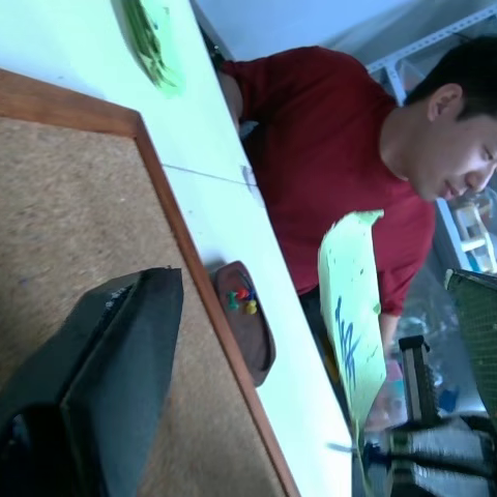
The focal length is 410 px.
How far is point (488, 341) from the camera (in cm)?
8.5
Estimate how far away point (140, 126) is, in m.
0.247
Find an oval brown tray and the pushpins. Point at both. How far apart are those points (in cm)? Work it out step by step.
Oval brown tray: at (250, 331), depth ≈ 31.1 cm
Pushpins: at (250, 307), depth ≈ 32.3 cm
Offset in the image plane ≈ 1.7 cm
Depth offset = 32.3 - 31.1 = 1.2 cm
Total distance = √(offset in the image plane² + depth offset²) = √(1.7² + 1.2²) = 2.1 cm
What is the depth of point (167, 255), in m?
0.233
